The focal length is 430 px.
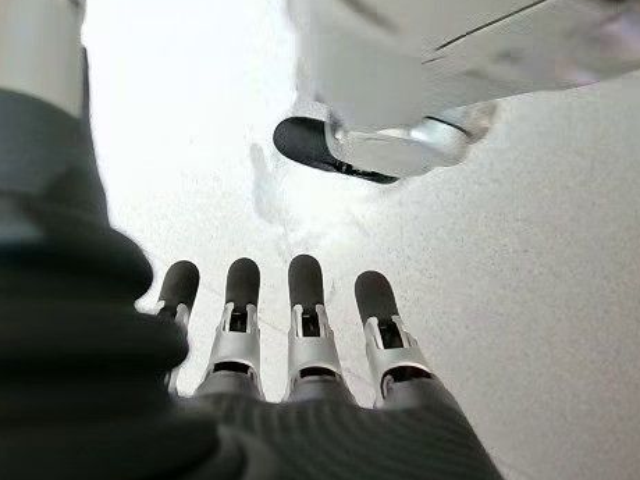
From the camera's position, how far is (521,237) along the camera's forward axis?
2.122 feet

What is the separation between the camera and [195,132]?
0.617 metres

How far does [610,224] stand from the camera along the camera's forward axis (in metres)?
0.640

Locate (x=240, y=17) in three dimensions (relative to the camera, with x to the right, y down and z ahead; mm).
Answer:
(-110, -311, 574)

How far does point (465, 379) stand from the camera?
0.700m

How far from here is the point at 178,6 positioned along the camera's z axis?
1.875 ft

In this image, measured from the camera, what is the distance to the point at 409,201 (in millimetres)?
638

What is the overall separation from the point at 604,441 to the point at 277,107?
650mm

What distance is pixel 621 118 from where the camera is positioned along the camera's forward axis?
1.983 feet

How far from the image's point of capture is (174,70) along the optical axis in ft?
1.948

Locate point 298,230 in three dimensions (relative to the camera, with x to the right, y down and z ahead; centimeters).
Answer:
(-3.2, -1.5, 65.6)

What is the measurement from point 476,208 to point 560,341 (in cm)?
21.5

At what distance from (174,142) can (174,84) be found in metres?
0.086

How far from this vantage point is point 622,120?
605 mm

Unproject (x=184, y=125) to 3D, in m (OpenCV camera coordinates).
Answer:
(-0.200, -0.169, 0.615)

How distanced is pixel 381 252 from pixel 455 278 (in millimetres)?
104

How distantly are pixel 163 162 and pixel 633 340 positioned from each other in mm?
690

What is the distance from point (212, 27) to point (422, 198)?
38.1 cm
